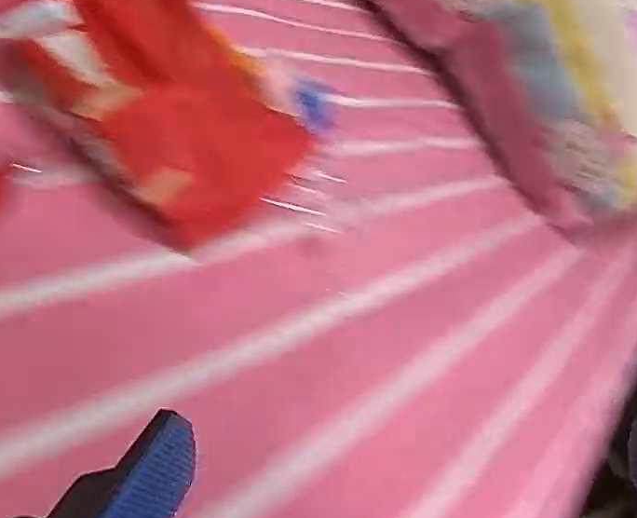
<question>Which is nearest the camera out of pixel column 602, row 154 and pixel column 232, row 200?</question>
<answer>Pixel column 232, row 200</answer>
<question>In this picture, how far from the camera is pixel column 474, row 380? Round it.</question>
<answer>Approx. 16 in</answer>
<question>Depth-wise, which is further back, pixel column 160, row 124 or pixel column 342, row 187?</question>
<answer>Pixel column 342, row 187</answer>
<question>Depth ordering question: pixel column 589, row 14 in front of pixel column 210, row 416 relative to the camera? Write 1 for yes and 0 for no.</question>
<answer>0</answer>
<question>Straight-line distance, pixel column 160, row 124 to pixel column 474, row 380? Round it.</question>
<answer>Approx. 11 in</answer>
